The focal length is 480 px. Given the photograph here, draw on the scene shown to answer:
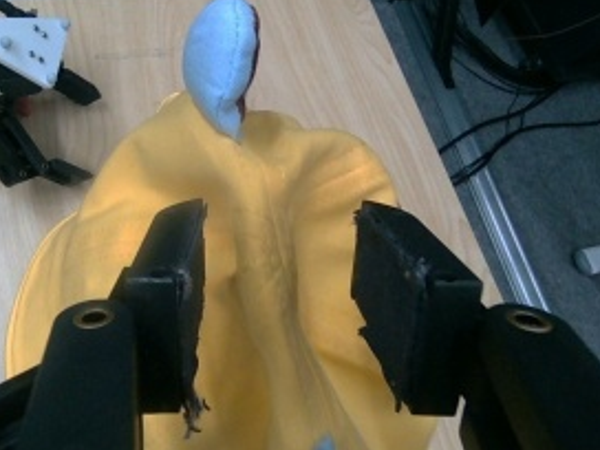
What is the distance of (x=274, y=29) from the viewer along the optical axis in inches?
21.02

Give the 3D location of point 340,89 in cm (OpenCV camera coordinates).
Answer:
(4.3, -14.9, 53.5)

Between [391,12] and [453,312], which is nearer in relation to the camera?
[453,312]

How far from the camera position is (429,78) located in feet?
4.80

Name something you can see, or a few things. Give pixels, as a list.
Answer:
- hat [274,243]

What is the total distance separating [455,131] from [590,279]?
530 millimetres

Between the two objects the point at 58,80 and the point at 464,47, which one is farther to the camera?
the point at 464,47

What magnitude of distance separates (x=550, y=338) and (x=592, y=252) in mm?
1502

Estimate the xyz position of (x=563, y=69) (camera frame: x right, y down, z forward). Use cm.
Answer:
(76.3, -45.6, 151.1)

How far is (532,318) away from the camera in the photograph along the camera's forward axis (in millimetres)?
74

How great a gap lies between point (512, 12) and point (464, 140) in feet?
1.31

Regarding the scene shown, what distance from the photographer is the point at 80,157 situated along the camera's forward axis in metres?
0.42

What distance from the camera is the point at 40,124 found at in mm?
417

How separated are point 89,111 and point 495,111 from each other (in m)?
1.34

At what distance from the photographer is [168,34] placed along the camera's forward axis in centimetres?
49.2

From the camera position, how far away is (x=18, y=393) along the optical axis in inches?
2.38

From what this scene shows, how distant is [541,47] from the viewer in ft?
4.91

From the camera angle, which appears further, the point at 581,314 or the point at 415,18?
the point at 415,18
